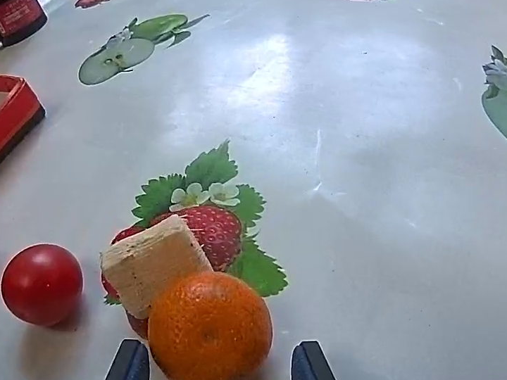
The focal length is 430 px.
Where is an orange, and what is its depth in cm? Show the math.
Pixel: (208, 326)
Endpoints: (168, 379), (249, 287)
Size in the image = √((249 - 168)² + (379 - 287)²) = 123 px
Actual size ≈ 3.5 cm
Depth = focal length × actual size / size in the image = 430 × 3.5 / 123 = 12.2 cm
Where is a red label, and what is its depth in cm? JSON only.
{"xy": [16, 11], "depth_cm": 36.3}
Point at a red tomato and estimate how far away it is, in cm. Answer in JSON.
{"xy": [39, 288], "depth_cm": 14.8}
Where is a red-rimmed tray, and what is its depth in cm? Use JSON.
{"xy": [16, 112], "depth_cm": 24.2}
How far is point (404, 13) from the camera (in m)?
0.235
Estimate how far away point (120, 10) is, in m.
0.348
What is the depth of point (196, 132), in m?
0.210
